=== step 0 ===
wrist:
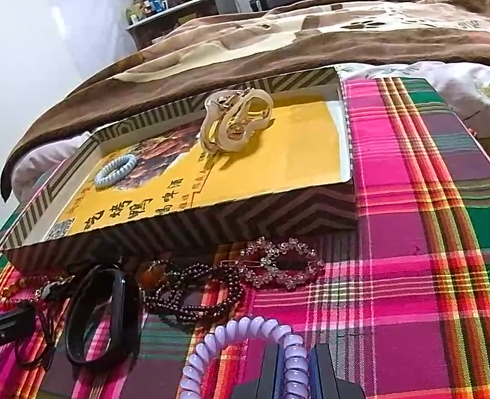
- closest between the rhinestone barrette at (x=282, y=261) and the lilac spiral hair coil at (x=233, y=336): the lilac spiral hair coil
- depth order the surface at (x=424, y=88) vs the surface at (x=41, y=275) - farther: the surface at (x=424, y=88)
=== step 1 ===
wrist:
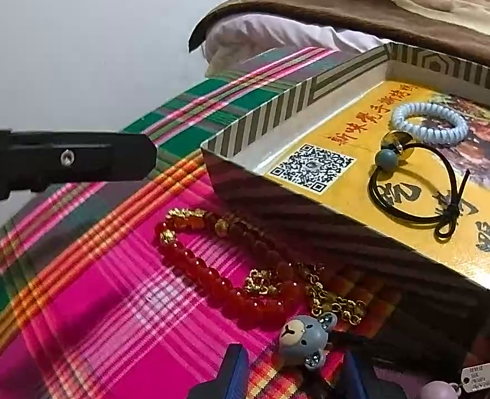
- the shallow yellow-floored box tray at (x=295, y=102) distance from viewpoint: 8.7 inches
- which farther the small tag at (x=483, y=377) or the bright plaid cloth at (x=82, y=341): the bright plaid cloth
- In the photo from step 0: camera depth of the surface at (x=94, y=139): 17.5 inches
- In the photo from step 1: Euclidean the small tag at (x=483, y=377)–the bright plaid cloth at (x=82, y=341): 6.9 inches
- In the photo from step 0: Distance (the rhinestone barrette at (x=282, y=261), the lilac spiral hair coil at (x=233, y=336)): 2.6 inches
